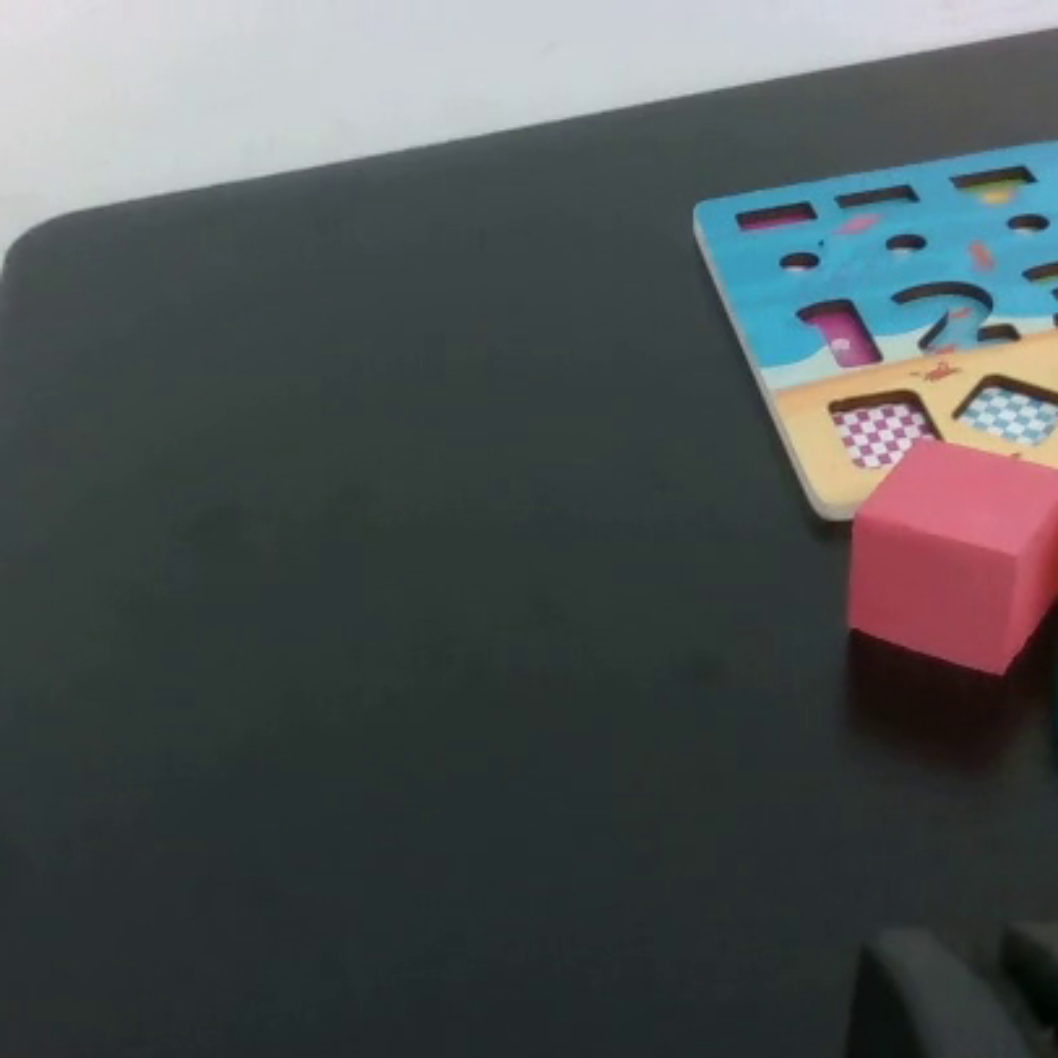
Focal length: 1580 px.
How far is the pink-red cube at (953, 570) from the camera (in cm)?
37.6
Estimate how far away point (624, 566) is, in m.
0.428
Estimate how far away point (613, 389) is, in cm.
49.7
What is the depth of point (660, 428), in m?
0.477
